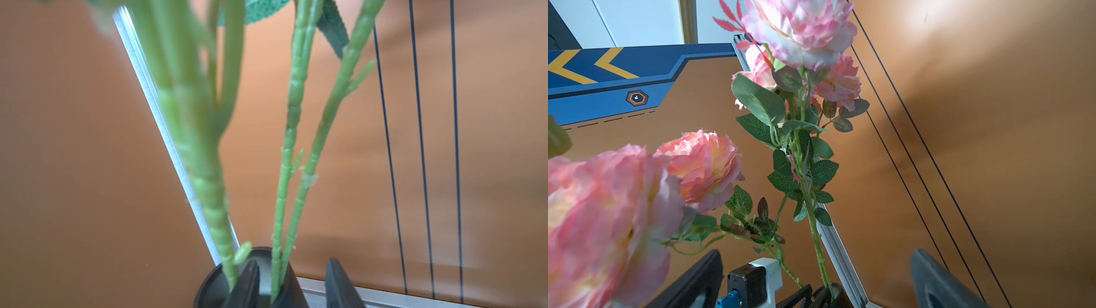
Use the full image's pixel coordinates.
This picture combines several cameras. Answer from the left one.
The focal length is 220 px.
<question>how far is the hand from the black vase located at [204, 303] at the finger tips
[A] 188 mm [B] 101 mm</question>
<answer>B</answer>
